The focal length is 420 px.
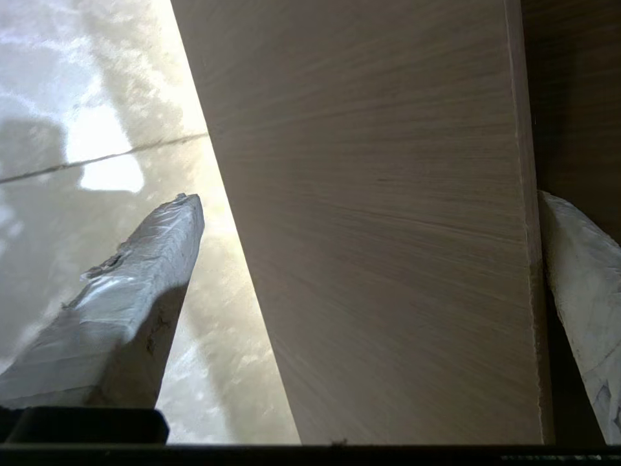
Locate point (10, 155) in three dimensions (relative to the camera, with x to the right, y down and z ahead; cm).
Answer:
(-27.6, -7.2, 40.1)

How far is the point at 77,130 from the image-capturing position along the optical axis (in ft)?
1.38

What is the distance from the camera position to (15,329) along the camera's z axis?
1.416ft

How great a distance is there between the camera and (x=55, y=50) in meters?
0.40

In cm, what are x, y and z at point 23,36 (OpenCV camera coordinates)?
(-25.6, -17.6, 38.8)

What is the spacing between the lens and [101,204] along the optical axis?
1.447 ft

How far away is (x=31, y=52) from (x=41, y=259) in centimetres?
19.3

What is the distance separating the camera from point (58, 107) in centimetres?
40.9

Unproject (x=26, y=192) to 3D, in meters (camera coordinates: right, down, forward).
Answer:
(-0.269, -0.038, 0.411)

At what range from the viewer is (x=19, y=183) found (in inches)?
16.05

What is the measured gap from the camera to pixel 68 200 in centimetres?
42.5

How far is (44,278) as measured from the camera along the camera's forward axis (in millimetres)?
431

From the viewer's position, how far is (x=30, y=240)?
1.376 feet
